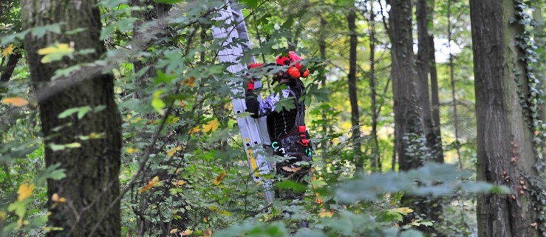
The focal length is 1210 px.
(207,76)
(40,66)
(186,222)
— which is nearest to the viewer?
(40,66)

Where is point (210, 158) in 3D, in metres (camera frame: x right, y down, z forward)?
(-0.54, 0.35, 10.48)

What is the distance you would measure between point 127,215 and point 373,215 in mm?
4278

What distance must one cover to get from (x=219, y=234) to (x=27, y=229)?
1.42 meters

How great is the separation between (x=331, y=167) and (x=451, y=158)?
50044mm

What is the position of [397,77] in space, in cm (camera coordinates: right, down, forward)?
(262, -86, 2542)

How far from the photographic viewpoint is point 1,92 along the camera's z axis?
9719 millimetres

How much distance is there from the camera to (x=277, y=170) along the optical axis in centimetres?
1187

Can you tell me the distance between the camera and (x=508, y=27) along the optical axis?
16406 millimetres

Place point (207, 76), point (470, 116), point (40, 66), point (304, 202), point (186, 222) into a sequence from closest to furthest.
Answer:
point (40, 66), point (207, 76), point (304, 202), point (186, 222), point (470, 116)

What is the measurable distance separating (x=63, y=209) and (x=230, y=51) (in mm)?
5847

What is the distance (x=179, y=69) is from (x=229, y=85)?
2147 millimetres

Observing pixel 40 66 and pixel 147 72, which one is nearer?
pixel 40 66

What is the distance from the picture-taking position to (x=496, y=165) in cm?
1633

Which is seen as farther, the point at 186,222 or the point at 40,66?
the point at 186,222

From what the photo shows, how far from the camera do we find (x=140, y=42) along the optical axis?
689 centimetres

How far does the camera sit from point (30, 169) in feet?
49.6

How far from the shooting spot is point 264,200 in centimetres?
1017

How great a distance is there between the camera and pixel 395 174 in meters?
4.79

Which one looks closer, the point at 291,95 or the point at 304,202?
the point at 304,202

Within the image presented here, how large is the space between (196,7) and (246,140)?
578 cm

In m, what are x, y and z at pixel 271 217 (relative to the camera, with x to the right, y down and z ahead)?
(-0.01, 0.68, 8.33)

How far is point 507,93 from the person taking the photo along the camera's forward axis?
1633cm
